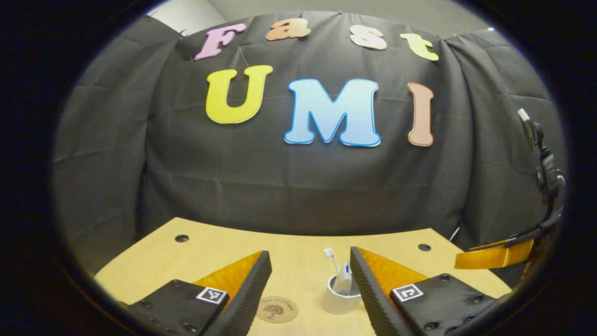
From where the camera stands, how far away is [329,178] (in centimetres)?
72.1

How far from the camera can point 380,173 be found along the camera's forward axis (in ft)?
2.276

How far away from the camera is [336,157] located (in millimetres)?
714

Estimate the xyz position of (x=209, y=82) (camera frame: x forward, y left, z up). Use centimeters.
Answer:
(74.3, 50.2, 53.7)

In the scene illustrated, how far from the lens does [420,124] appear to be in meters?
0.650

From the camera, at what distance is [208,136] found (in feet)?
2.516

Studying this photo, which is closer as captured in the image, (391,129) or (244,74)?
(391,129)

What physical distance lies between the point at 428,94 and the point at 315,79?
61.7 centimetres

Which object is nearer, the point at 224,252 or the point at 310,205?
the point at 224,252

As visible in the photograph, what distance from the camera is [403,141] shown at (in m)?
0.671

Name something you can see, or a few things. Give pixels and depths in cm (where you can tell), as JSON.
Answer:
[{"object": "round brown coaster", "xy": [277, 309]}, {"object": "toothpaste", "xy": [344, 281], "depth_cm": 24.8}, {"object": "toothbrush", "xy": [330, 253], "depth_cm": 32.5}]

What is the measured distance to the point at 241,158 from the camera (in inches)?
30.36

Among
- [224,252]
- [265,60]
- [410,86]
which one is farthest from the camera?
[265,60]

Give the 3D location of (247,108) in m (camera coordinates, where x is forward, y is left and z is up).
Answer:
(0.769, 0.251, 0.329)

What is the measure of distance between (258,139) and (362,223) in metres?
0.657

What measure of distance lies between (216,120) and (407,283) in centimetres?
92.4

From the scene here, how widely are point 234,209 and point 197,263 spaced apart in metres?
0.392

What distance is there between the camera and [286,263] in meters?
0.475
